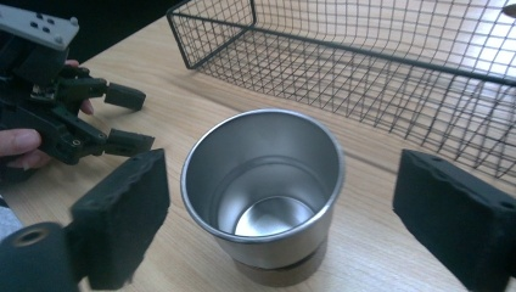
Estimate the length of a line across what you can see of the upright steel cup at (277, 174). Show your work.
Real size ≈ 7.5 cm
Edges: (214, 238), (324, 128)
Size in the image = √((324 - 214)² + (238 - 128)²) = 156 px
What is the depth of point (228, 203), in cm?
17.9
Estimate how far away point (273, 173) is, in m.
0.185
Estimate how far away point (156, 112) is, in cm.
31.3
